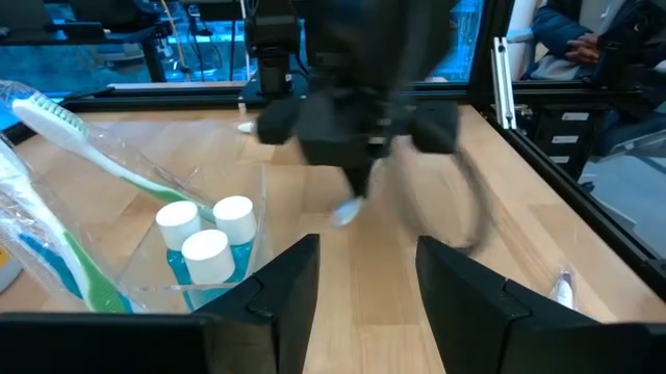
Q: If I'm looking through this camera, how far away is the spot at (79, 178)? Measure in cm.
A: 41.3 cm
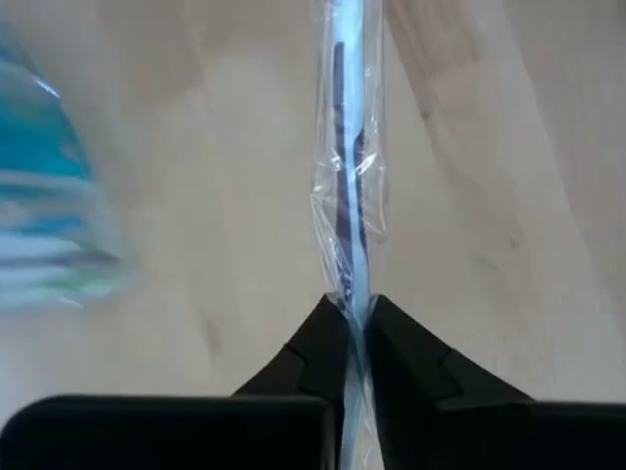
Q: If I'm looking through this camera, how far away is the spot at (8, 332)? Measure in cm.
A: 24.8 cm
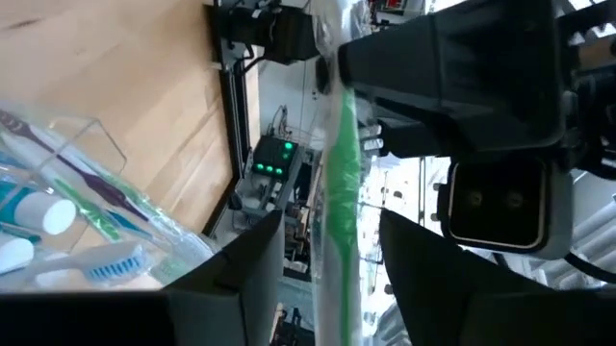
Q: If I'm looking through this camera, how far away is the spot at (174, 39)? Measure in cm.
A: 41.4 cm
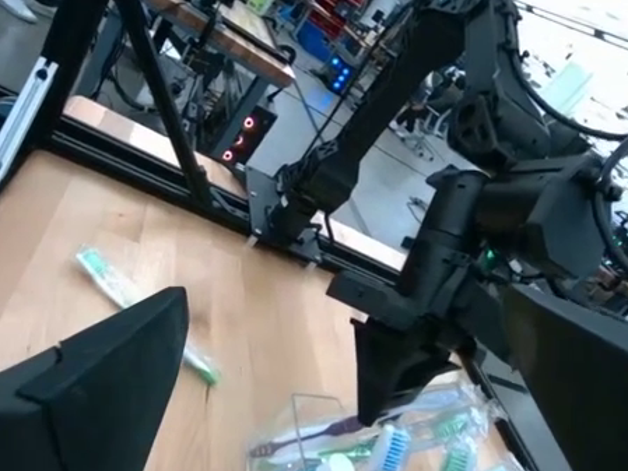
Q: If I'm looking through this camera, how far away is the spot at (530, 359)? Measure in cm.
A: 9.7 cm
